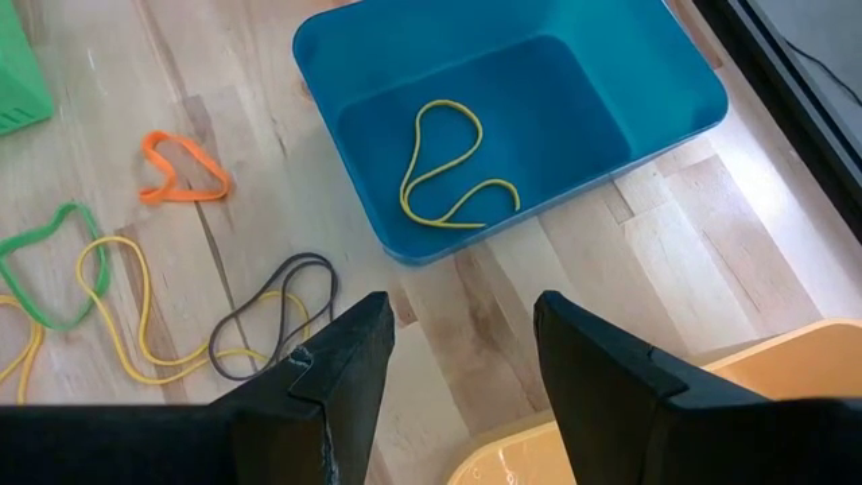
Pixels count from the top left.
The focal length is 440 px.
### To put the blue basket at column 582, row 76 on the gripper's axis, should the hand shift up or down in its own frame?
The gripper should go up.

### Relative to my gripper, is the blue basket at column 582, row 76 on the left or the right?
Confirmed: right.

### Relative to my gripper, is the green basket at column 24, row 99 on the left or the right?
Confirmed: left.

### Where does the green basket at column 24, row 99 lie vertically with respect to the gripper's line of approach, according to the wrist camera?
Target offset 4.4 cm up.

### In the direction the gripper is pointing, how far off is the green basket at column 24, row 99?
Approx. 14.2 cm.

